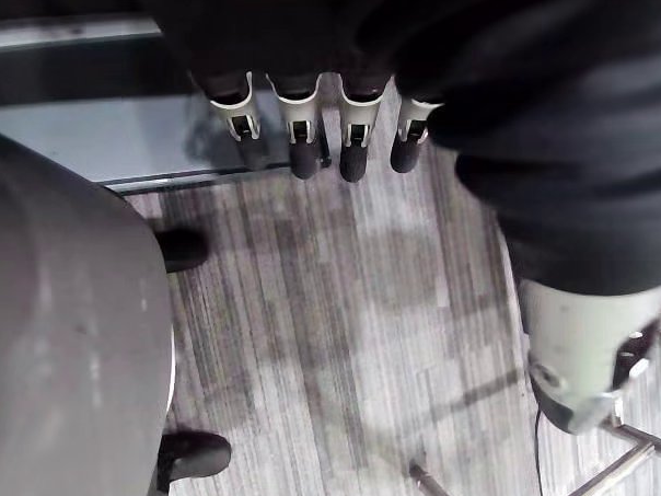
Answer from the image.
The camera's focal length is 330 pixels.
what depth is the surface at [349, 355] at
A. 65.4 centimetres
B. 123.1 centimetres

A. 65.4 centimetres

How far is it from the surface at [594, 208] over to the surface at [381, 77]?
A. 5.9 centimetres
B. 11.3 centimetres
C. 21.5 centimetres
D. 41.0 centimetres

A. 5.9 centimetres

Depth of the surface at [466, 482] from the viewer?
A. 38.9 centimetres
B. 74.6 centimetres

B. 74.6 centimetres

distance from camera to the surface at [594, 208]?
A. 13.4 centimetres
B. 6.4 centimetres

B. 6.4 centimetres

